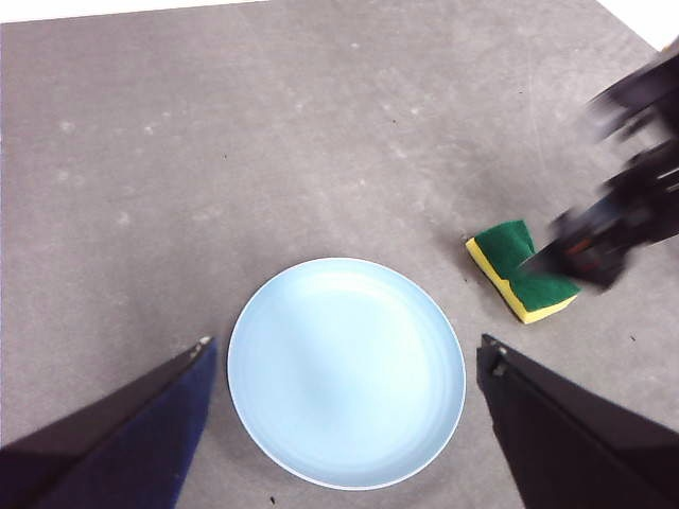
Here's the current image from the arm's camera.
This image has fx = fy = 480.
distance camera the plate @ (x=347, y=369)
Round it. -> 42 centimetres
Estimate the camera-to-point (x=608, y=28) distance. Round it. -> 92 centimetres
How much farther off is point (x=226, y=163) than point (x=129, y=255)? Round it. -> 9 centimetres
